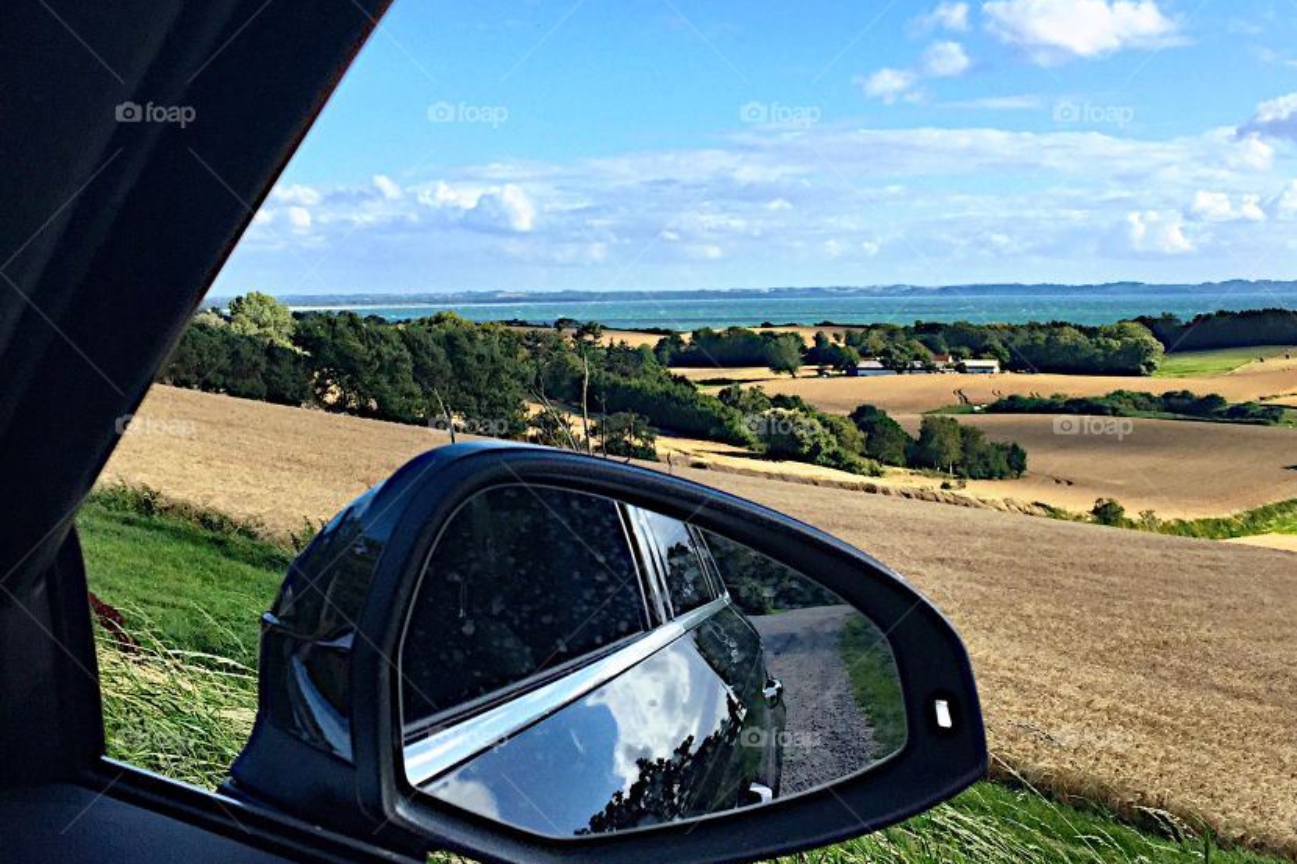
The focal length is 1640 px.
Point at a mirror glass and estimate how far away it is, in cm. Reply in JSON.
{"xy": [628, 671], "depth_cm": 54.9}
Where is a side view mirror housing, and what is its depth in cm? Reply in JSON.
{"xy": [599, 675], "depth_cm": 54.8}
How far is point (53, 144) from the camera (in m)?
0.427
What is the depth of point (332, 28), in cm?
43.8
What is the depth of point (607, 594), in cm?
55.8
